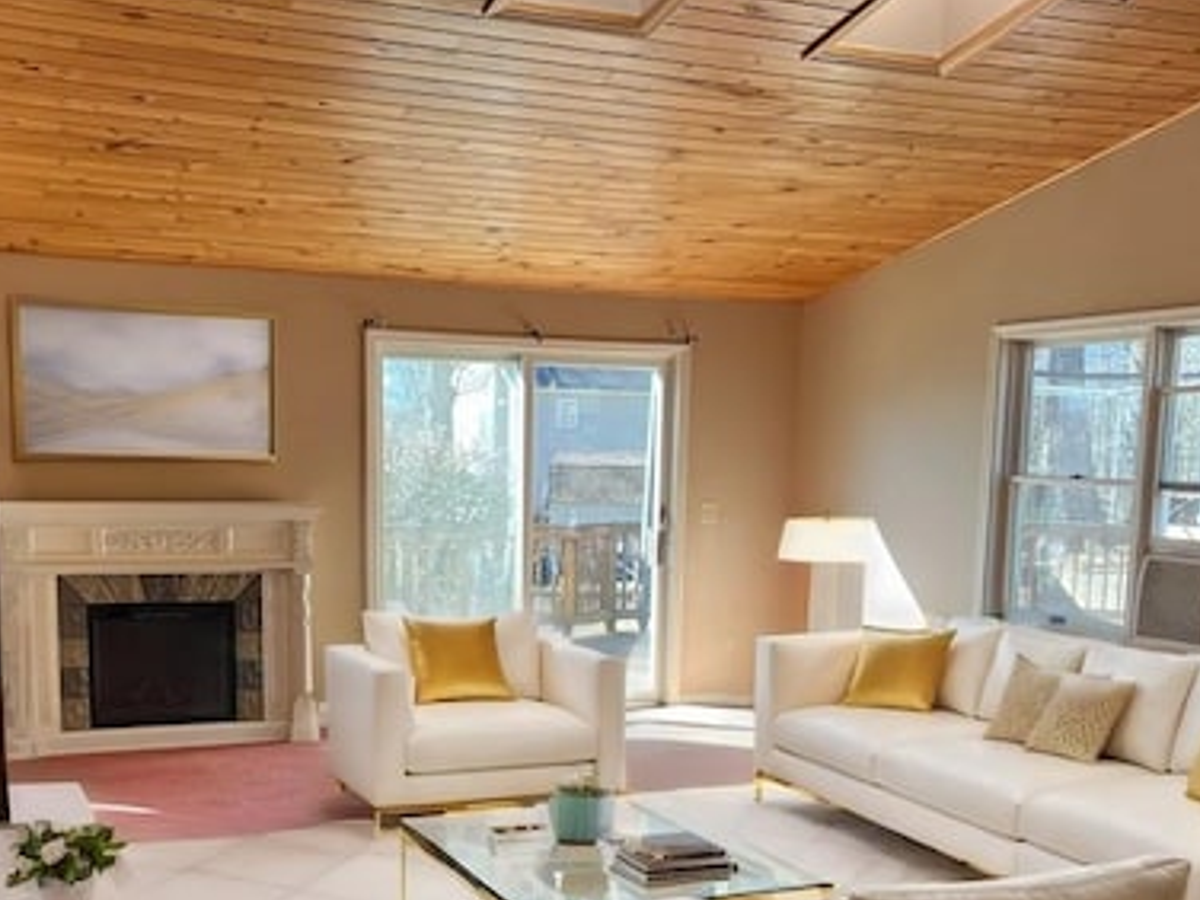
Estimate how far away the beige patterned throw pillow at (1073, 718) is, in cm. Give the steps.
Edge pixels: (1104, 676), (1058, 757)
Physical size ≈ 30.8 cm
Size in the image = sqrt((1104 - 1058)^2 + (757 - 676)^2) = 93 px
Focal length ≈ 1530 px
Distance = focal length * physical size / size in the image = 1530 * 30.8 / 93 = 506.7 cm
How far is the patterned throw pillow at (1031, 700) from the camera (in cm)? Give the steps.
Edge pixels: (1042, 665), (1008, 742)
Physical size ≈ 29.4 cm
Size in the image = sqrt((1042 - 1008)^2 + (742 - 665)^2) = 84 px
Distance = focal length * physical size / size in the image = 1530 * 29.4 / 84 = 535.5 cm
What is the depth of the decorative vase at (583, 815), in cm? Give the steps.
Edge pixels: (549, 814), (611, 814)
Physical size ≈ 17.1 cm
Size in the image = 611 - 549 = 62 px
Distance = focal length * physical size / size in the image = 1530 * 17.1 / 62 = 422.0 cm
